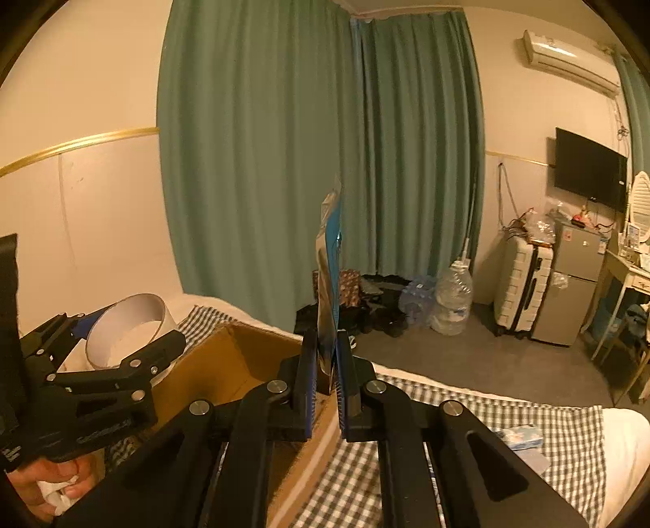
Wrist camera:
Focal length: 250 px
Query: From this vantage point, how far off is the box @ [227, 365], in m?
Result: 0.386 meters
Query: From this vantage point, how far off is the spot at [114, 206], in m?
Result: 0.468 meters
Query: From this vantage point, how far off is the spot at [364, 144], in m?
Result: 1.705 meters
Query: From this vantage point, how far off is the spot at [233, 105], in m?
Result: 0.765 meters
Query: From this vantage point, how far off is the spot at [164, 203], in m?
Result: 0.603 meters
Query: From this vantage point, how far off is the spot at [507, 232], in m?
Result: 1.354 meters
